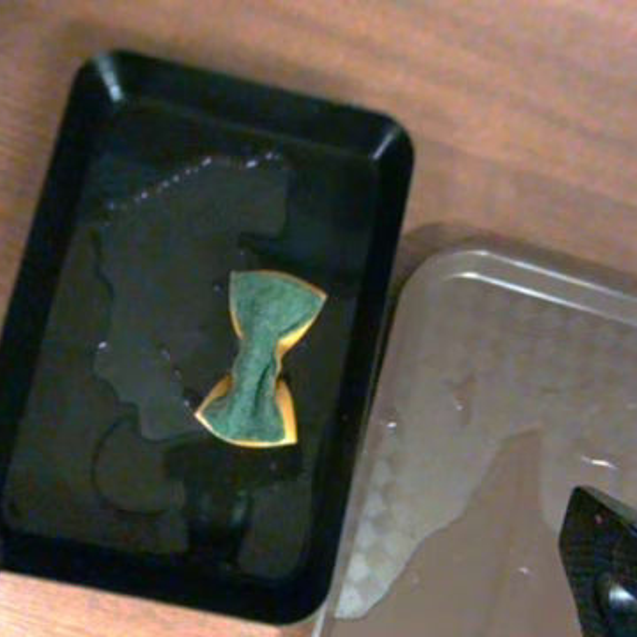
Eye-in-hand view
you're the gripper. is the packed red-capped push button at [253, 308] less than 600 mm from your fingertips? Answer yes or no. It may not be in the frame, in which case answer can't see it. can't see it
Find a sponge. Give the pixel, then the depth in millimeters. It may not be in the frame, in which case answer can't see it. [260, 356], 303 mm
